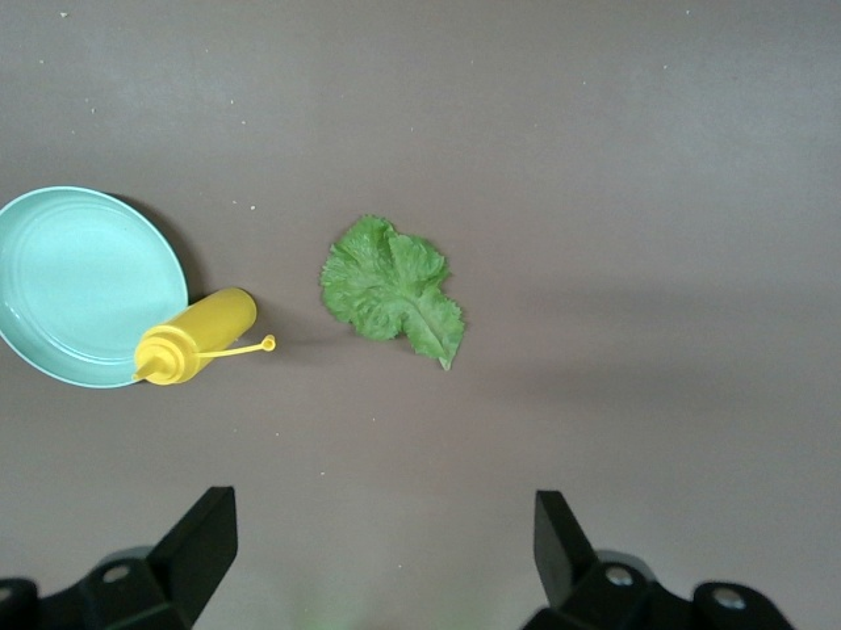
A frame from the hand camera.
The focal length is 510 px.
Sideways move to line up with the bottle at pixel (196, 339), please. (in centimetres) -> Left: 15.9 cm
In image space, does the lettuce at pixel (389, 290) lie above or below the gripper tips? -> Above
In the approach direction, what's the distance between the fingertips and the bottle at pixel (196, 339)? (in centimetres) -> Approx. 22.5 cm
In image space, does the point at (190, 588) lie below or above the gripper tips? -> Below
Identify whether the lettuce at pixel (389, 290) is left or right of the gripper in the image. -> Left
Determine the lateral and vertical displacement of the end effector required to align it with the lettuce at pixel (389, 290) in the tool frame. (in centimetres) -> Left: 2.0 cm, up: 4.7 cm
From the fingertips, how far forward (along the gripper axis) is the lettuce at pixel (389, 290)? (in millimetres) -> Approx. 341 mm
